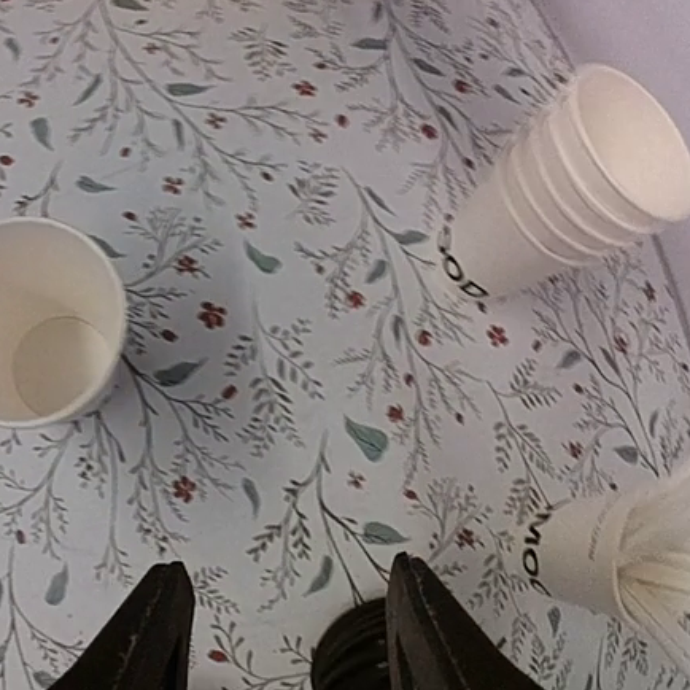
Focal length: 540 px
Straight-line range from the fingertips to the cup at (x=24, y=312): 9.4 in.
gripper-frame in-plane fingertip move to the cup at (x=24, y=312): 5.5 in to the left, 1.3 in down.
